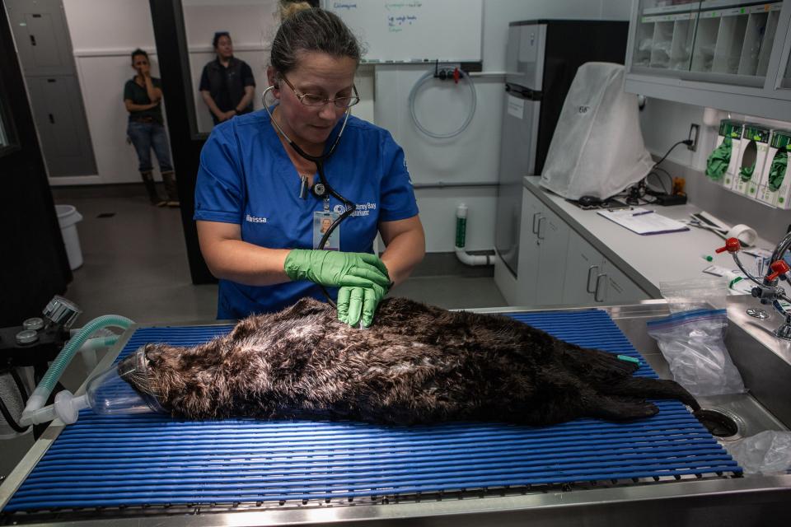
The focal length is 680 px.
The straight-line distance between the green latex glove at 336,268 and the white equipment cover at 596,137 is 1.37 m.
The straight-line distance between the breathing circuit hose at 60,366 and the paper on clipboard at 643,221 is 1.66 m.
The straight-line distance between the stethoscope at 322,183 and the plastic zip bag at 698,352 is 0.81 m.
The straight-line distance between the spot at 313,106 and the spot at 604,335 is 0.72 m.
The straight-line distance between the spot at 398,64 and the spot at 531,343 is 1.98 m.
